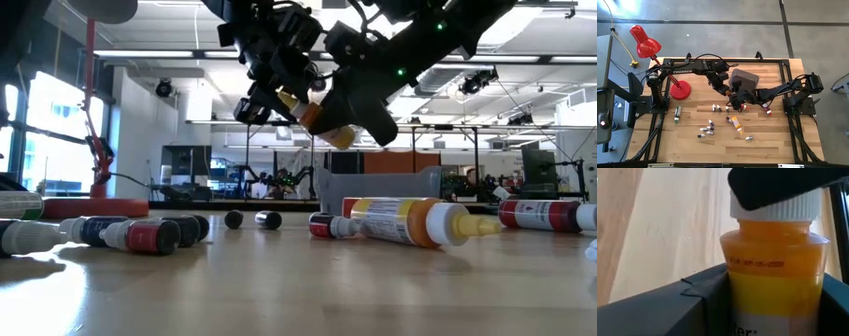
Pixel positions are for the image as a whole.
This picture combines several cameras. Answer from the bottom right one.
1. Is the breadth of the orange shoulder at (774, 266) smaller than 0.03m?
yes
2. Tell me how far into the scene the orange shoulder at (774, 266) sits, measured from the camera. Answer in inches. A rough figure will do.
3in
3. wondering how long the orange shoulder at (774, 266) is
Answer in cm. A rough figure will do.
3cm
